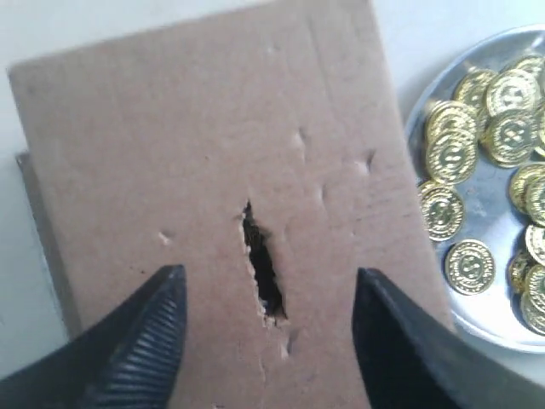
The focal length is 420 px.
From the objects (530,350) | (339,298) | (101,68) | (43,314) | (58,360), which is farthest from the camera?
(530,350)

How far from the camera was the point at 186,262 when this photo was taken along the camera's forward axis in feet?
0.504

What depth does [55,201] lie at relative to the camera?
0.488ft

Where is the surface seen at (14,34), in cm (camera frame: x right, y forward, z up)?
(-14.9, 24.6, 8.8)

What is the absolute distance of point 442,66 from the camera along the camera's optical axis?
269 mm

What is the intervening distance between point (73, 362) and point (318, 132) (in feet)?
0.368

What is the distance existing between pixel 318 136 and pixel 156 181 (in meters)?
0.062

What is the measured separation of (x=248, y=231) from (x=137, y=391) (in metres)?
0.096

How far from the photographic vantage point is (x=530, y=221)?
27.2 cm

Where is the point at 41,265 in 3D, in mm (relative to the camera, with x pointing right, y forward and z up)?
(-135, 249, -47)

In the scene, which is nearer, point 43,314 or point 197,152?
point 197,152

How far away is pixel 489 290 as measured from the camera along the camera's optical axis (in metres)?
0.267

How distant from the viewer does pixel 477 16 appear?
0.886 feet

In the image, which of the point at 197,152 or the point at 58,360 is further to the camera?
the point at 197,152

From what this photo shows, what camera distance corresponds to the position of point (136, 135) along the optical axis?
151 millimetres

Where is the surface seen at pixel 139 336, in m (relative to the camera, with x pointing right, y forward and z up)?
(-0.025, 0.080, -0.028)

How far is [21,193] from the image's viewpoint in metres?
0.248

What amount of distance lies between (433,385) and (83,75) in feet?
0.463

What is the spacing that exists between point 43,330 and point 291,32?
0.724 feet

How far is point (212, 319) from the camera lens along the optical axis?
15.5cm

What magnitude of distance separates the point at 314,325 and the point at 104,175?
0.311 feet

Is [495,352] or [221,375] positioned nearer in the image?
[221,375]

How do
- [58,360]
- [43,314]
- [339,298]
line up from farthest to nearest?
[43,314], [339,298], [58,360]
